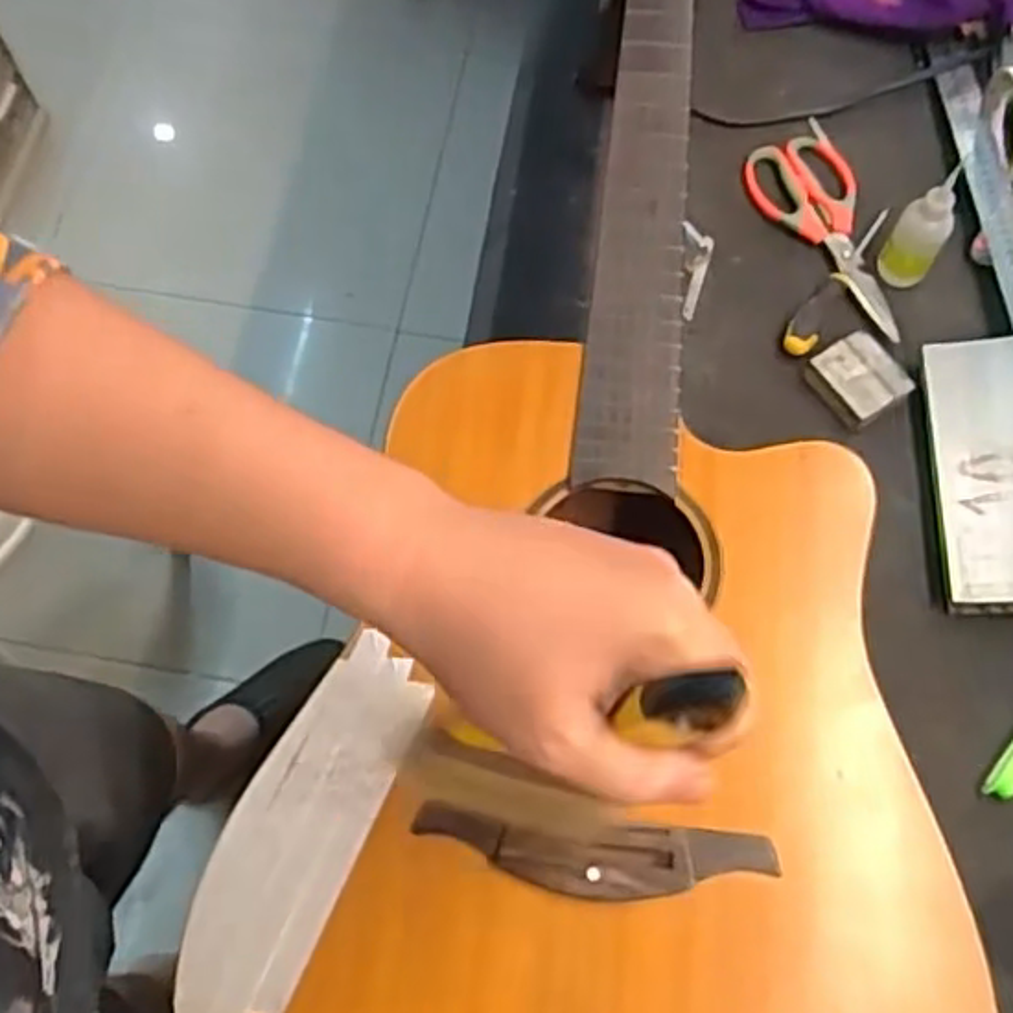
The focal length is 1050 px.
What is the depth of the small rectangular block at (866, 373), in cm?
76.1
